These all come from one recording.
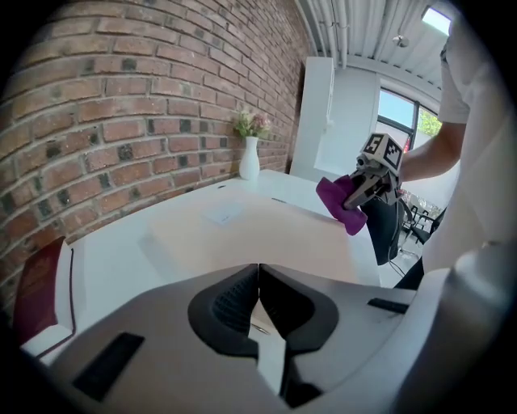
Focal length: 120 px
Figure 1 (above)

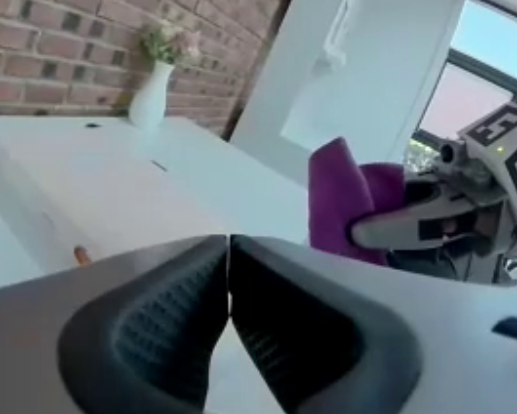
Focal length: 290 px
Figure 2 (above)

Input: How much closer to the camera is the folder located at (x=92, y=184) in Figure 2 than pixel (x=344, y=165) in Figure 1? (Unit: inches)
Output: 62.4in.
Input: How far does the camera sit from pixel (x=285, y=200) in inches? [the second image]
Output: ~33.7in.
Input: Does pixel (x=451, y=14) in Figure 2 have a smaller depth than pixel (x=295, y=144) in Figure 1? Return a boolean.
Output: False
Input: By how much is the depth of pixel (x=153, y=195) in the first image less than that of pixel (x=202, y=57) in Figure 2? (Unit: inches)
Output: 27.6in.
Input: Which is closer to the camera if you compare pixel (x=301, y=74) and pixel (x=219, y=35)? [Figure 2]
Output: Pixel (x=219, y=35).
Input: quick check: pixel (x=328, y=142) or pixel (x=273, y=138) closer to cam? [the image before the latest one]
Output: Pixel (x=273, y=138).
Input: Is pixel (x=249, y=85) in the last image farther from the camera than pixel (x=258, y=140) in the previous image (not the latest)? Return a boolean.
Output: True
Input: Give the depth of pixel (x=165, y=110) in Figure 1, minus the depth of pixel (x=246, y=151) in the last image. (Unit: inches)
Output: -54.1in.
